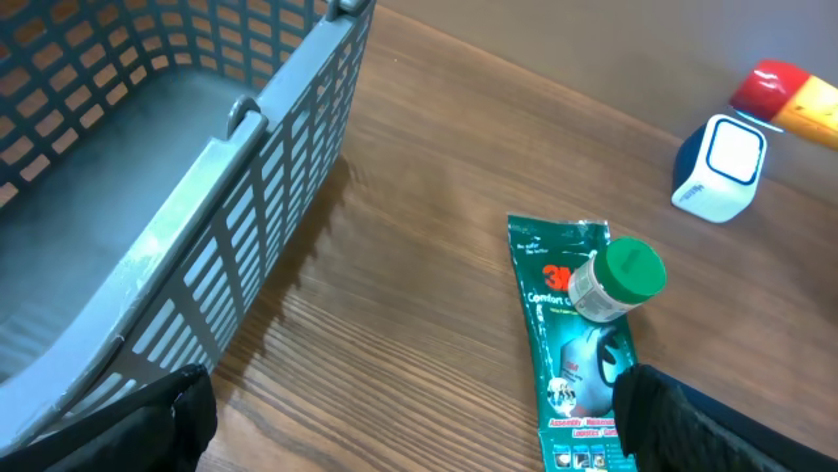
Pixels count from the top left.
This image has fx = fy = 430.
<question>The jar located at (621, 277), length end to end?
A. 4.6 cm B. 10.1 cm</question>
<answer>B</answer>
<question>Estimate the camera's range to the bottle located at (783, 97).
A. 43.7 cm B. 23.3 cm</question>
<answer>A</answer>
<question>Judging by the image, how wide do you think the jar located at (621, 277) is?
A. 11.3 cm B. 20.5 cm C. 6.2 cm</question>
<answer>C</answer>
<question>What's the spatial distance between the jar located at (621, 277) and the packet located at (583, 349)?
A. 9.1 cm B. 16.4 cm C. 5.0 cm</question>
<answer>A</answer>
